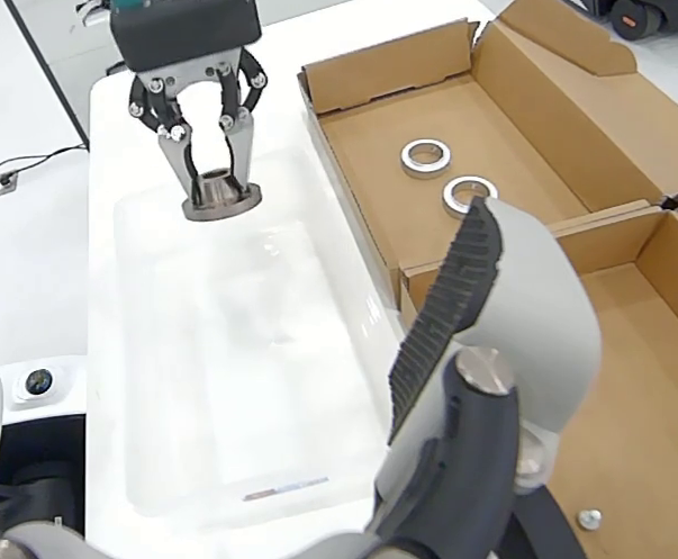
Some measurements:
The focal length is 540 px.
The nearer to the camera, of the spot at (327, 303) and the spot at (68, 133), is the spot at (327, 303).
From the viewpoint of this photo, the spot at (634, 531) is 40.9 centimeters away.
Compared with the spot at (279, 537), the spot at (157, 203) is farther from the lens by 20.5 centimeters.
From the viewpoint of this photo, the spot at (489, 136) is 63.5 centimeters away.
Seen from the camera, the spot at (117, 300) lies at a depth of 53.6 centimeters.
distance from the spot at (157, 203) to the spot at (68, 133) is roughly 144.0 centimeters
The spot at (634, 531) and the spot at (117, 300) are 46.0 centimeters apart.
